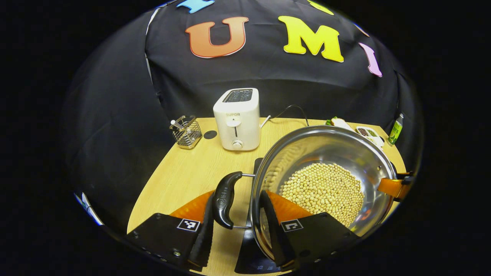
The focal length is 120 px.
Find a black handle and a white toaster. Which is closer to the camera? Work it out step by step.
Black handle: pixel (222, 202), depth ≈ 10.3 cm
White toaster: pixel (236, 107), depth ≈ 27.5 cm
Compare the depths: 10.3 < 27.5
Closer to the camera: black handle
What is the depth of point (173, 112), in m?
0.628
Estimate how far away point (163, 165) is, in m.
0.322
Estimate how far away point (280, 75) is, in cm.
46.6
